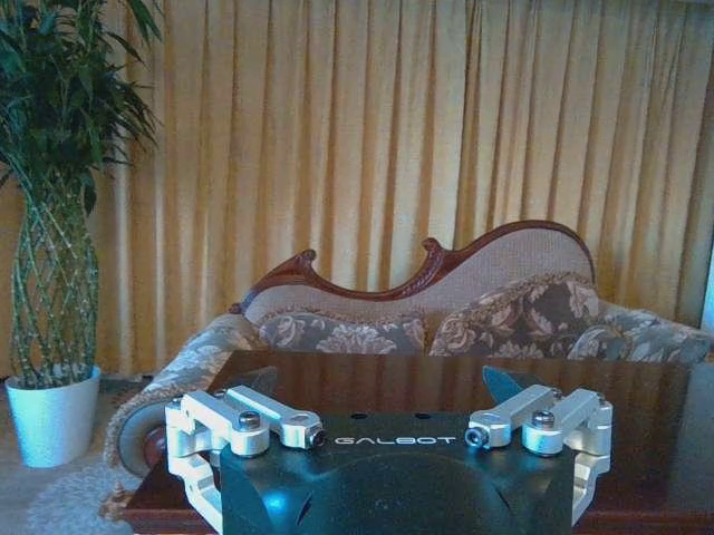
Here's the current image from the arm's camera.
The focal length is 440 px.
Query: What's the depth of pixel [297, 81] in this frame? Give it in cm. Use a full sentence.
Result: From the lens, pixel [297, 81] is about 237.7 cm away.
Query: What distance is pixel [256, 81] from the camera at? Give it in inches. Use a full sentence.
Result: The distance between the lens and pixel [256, 81] is 93.0 in.
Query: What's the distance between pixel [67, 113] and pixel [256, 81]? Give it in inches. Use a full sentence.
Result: From pixel [67, 113] to pixel [256, 81] it is 39.6 in.
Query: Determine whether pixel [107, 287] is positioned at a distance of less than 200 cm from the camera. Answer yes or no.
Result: no
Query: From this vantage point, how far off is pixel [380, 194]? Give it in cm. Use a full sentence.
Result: Relative to the camera, pixel [380, 194] sits at a depth of 249.4 cm.
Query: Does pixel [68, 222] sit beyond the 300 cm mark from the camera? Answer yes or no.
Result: no
